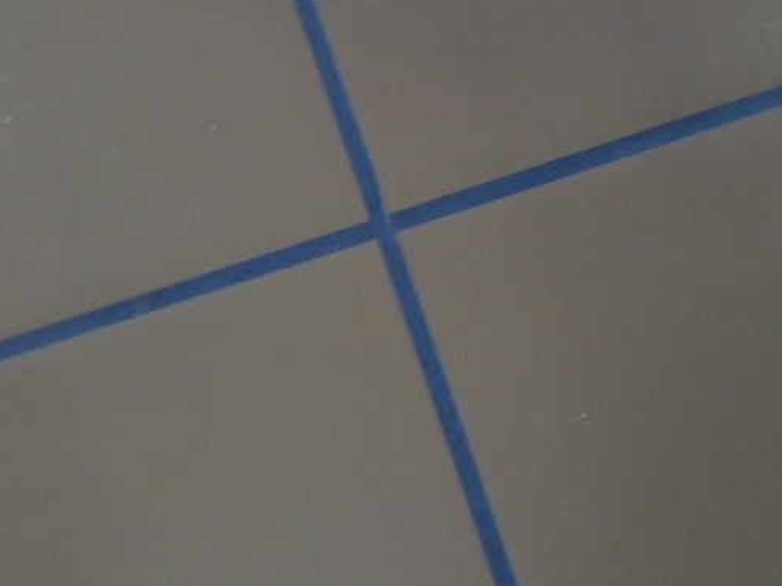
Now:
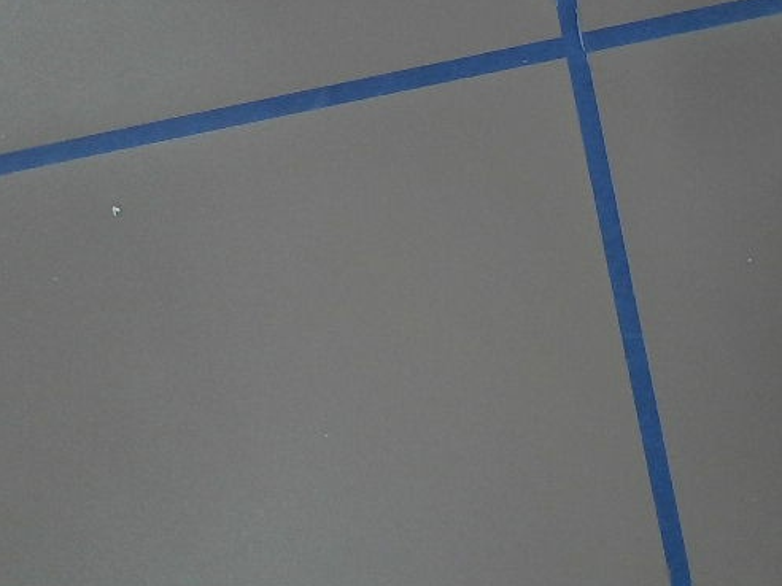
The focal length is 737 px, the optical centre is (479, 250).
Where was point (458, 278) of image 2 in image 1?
[295, 469]
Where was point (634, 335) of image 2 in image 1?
[475, 507]
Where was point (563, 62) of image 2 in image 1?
[374, 244]
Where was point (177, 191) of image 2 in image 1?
[11, 412]
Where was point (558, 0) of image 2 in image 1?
[362, 185]
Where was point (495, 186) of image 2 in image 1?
[321, 373]
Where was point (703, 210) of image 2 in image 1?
[526, 373]
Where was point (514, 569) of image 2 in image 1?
out of view
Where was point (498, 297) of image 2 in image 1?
[336, 484]
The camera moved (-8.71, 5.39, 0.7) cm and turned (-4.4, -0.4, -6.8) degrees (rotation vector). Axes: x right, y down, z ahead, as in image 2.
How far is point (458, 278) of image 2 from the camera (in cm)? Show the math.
Match in image 1: (295, 469)
Lens distortion: small
With the camera's turn undone = (295, 469) rotated by (4.4, 0.4, 6.8) degrees = (283, 386)
Disparity in x = 283 - 458 = -175 px
Pixels from centre = 283 - 479 = -196 px
Depth = (focal length × move right - pixels from centre × move ahead) / disparity = (737 × (-8.71) - (-196) × 0.7) / (-175) = (-6419.27 - (-137.2)) / (-175) = -6282.07 / (-175) = 35.9 cm
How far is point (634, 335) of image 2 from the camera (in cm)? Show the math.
Match in image 1: (475, 507)
Lens distortion: small
With the camera's turn undone = (475, 507) rotated by (4.4, 0.4, 6.8) degrees = (454, 443)
Disparity in x = 454 - 634 = -180 px
Pixels from centre = 454 - 479 = -25 px
Depth = (focal length × move right - pixels from centre × move ahead) / disparity = (737 × (-8.71) - (-25) × 0.7) / (-180) = (-6419.27 - (-17.5)) / (-180) = -6401.77 / (-180) = 35.6 cm
